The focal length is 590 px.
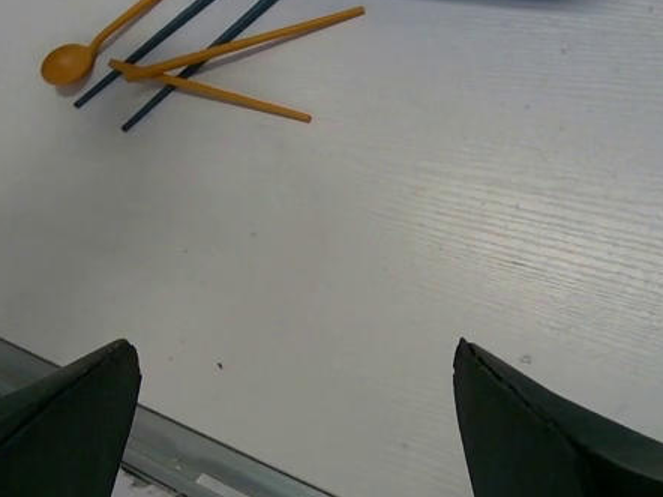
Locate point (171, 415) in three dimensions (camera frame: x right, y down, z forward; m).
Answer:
(-0.108, 0.112, 0.386)

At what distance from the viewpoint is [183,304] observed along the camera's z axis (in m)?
0.404

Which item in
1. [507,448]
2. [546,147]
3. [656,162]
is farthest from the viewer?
[546,147]

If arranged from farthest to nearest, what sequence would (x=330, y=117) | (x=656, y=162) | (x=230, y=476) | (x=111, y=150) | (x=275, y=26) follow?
(x=111, y=150), (x=275, y=26), (x=330, y=117), (x=230, y=476), (x=656, y=162)

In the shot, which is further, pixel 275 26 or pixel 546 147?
pixel 275 26

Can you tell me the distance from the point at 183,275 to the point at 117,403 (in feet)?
0.940

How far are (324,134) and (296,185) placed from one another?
39mm

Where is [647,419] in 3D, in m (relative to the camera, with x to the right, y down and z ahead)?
(0.153, 0.083, 0.281)

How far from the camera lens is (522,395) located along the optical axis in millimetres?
105

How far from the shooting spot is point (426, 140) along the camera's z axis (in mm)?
365

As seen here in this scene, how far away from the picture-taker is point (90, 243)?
17.79 inches

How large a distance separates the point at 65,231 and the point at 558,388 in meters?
0.379

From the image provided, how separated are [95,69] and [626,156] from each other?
1.343 ft

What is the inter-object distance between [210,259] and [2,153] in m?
0.256

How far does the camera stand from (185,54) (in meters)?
0.461

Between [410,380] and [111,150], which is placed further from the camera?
[111,150]

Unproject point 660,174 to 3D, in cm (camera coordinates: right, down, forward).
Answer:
(17.0, -3.8, 30.8)

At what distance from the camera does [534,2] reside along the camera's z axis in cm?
36.1

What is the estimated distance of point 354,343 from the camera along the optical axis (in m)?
0.349

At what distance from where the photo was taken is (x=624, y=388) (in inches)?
11.34

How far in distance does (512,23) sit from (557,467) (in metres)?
0.333

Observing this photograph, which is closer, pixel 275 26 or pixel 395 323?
pixel 395 323

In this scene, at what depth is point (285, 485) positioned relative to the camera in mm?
345
